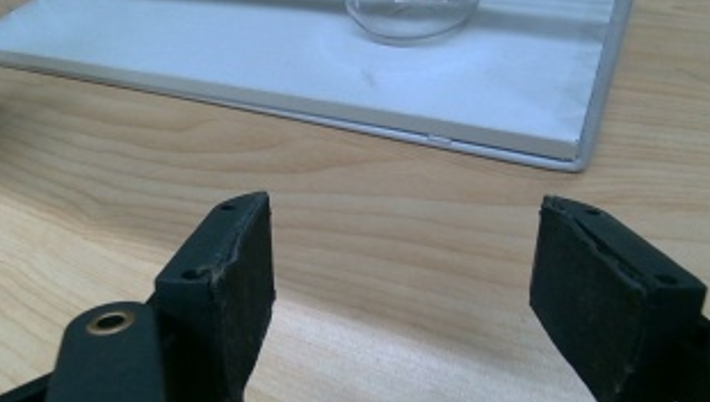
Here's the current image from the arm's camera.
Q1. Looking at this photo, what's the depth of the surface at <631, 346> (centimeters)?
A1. Roughly 7.2 cm.

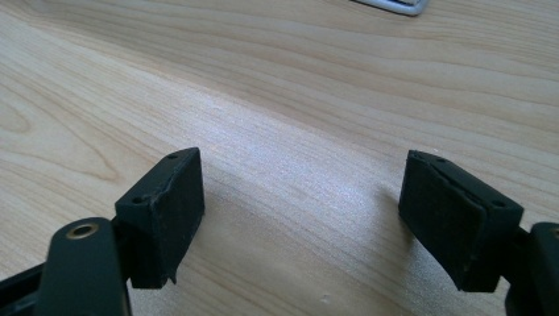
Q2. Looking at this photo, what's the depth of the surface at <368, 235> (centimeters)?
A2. Roughly 10.0 cm.

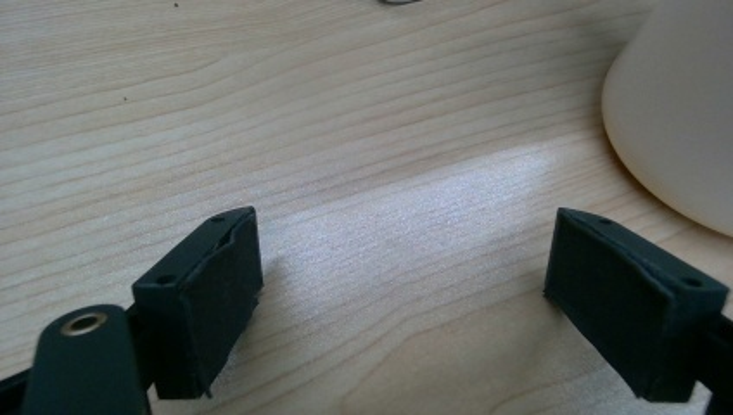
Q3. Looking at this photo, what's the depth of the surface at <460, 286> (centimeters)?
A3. Roughly 10.2 cm.

